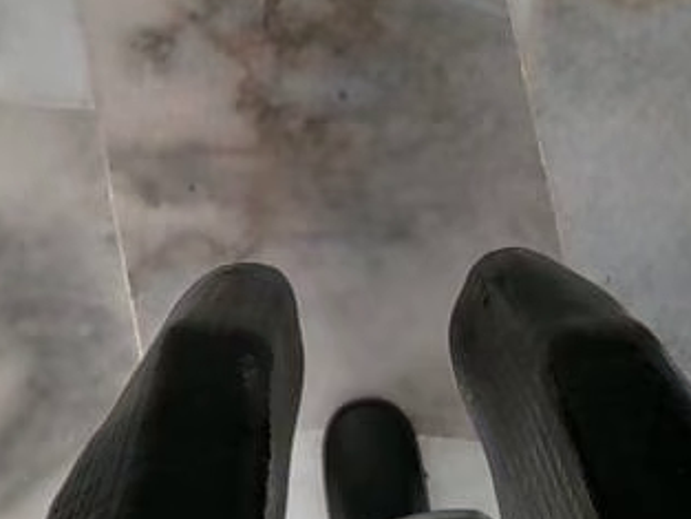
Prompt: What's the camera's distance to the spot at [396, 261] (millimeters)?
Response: 673

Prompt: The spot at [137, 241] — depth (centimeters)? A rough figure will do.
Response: 68

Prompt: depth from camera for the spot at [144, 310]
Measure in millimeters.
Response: 675

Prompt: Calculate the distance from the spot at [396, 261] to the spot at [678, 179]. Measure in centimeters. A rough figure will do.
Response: 22

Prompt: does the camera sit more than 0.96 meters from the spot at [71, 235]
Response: No.

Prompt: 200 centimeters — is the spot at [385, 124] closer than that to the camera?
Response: Yes.

